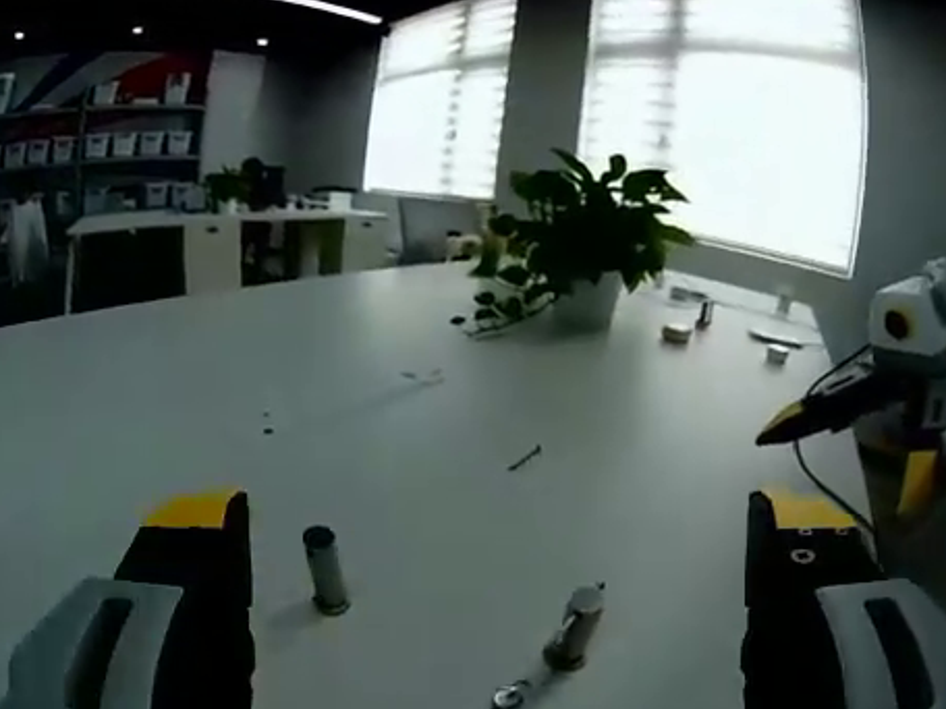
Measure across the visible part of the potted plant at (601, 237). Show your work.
Actual size ≈ 35.9 cm
Edges: (504, 241), (689, 235)
Apparent size = sqrt((689 - 504)^2 + (241 - 235)^2) = 185 px
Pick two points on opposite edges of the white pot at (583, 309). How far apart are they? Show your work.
Actual size ≈ 12.5 cm
Edges: (554, 302), (615, 302)
Apparent size = 615 - 554 = 61 px
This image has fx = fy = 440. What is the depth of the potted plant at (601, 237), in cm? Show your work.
Depth = focal length * actual size / apparent size = 440 * 35.9 / 185 = 85.4 cm
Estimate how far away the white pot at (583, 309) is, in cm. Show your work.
Depth = focal length * actual size / apparent size = 440 * 12.5 / 61 = 90.2 cm
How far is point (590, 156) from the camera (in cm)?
259.9
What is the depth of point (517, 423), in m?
0.492
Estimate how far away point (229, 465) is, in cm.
33.4
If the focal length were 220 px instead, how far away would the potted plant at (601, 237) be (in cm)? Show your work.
Depth = focal length * actual size / apparent size = 220 * 35.9 / 185 = 42.7 cm
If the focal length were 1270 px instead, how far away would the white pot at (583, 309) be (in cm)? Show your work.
Depth = focal length * actual size / apparent size = 1270 * 12.5 / 61 = 260.2 cm
